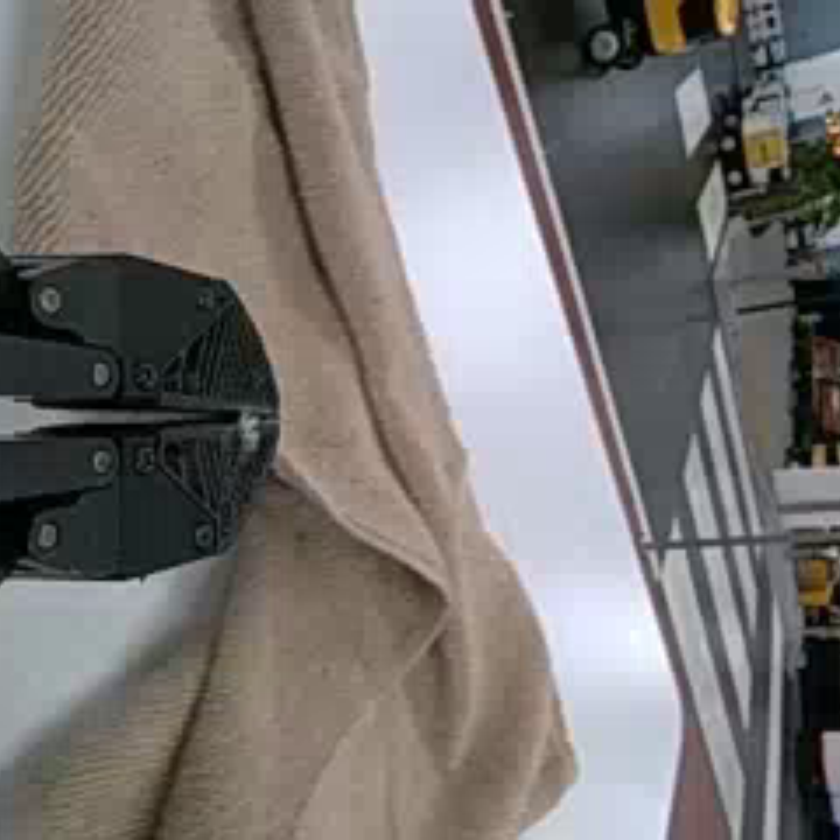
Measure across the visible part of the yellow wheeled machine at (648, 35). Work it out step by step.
True size ≈ 70.0 cm
Edge pixels: (586, 35), (729, 35)
Apparent size = 729 − 586 = 143 px
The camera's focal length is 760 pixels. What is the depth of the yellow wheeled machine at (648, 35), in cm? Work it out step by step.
Depth = focal length × true size / apparent size = 760 × 70.0 / 143 = 372.0 cm
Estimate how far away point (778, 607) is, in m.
7.899
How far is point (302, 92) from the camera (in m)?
0.288
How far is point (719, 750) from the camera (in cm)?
471.8
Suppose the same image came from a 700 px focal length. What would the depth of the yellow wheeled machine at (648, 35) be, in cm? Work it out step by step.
Depth = focal length × true size / apparent size = 700 × 70.0 / 143 = 342.7 cm
